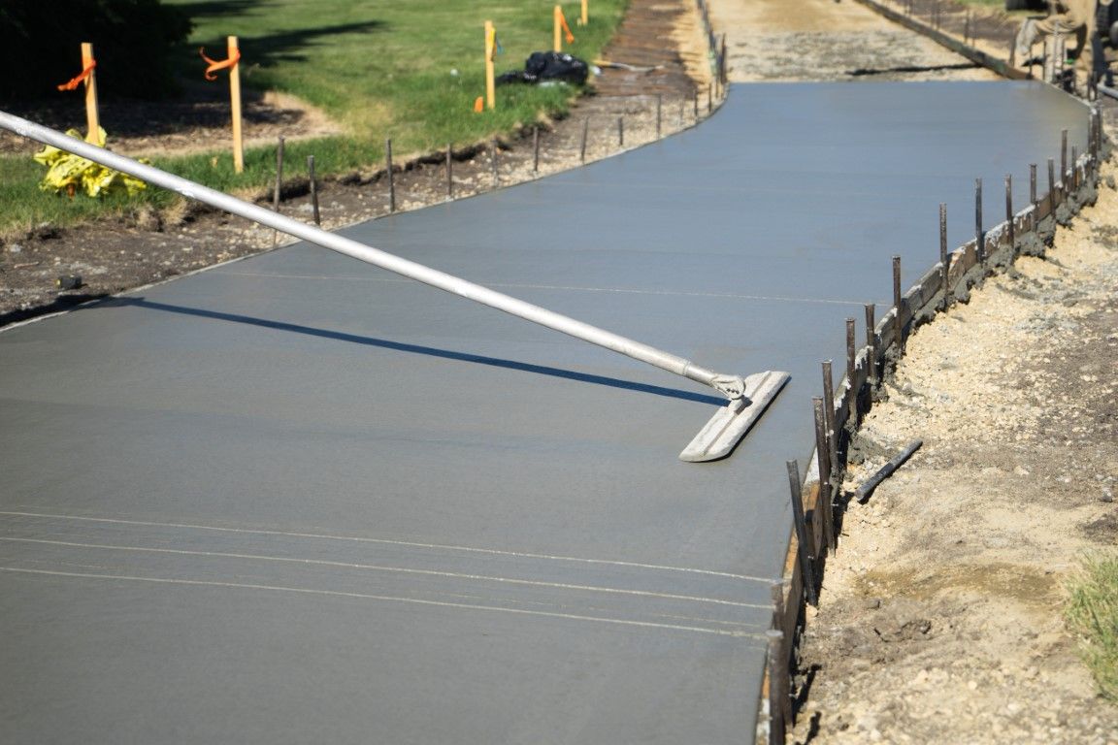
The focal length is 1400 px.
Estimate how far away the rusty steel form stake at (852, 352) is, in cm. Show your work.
Endpoints: (850, 318), (852, 386)
Real size ≈ 41.3 cm
Apparent size = √((852 - 850)² + (386 - 318)²) = 68 px
Depth = focal length · real size / apparent size = 1400 · 41.3 / 68 = 850.3 cm
